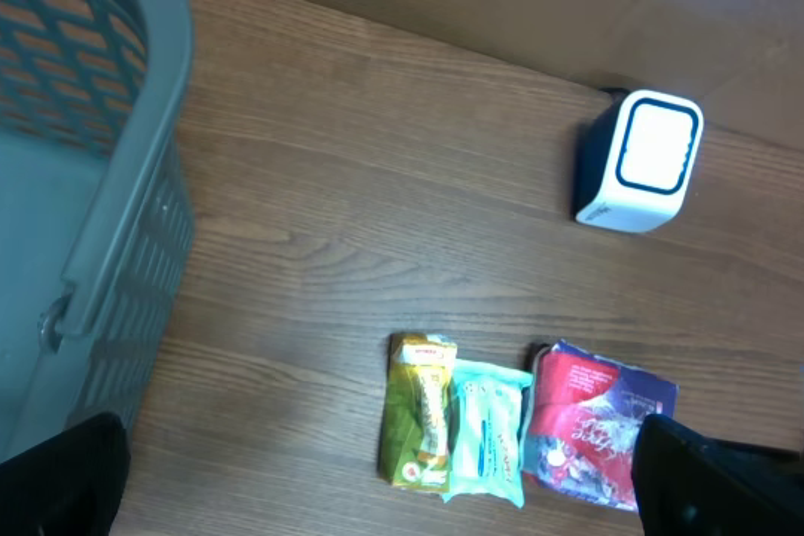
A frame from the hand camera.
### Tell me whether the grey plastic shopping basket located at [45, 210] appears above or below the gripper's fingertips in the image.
above

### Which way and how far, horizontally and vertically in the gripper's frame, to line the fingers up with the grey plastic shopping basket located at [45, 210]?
left 0.290 meters, down 0.068 meters

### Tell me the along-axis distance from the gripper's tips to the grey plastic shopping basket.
0.333 meters

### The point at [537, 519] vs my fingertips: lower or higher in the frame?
lower

